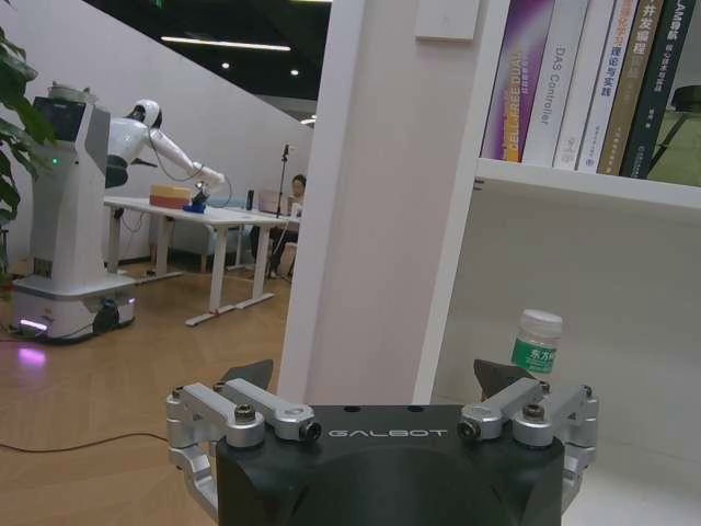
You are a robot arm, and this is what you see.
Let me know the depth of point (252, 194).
466.5 centimeters.

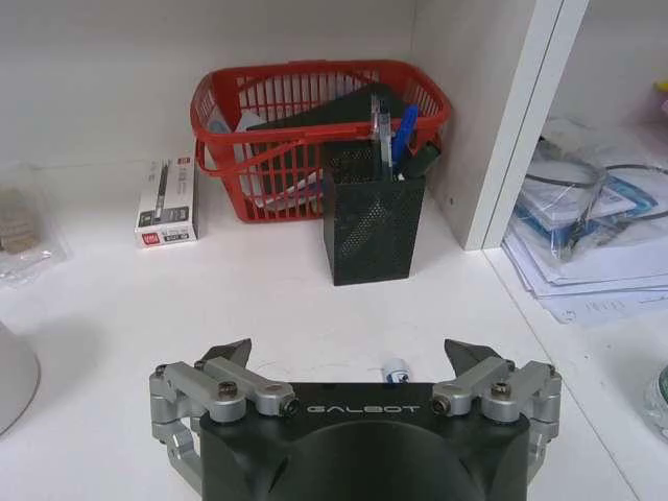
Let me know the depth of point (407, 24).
48.1 centimeters.

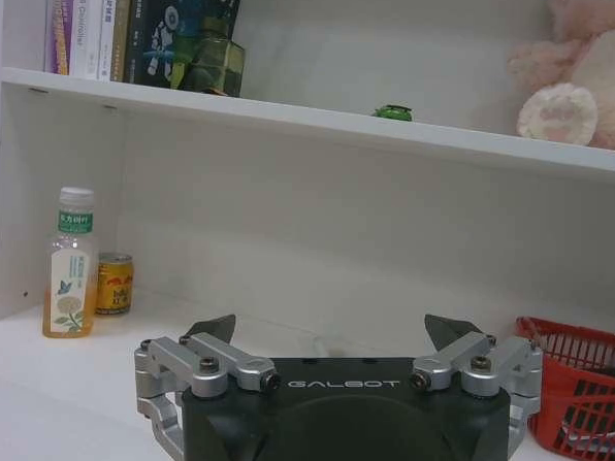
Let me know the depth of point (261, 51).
66.6 centimeters.

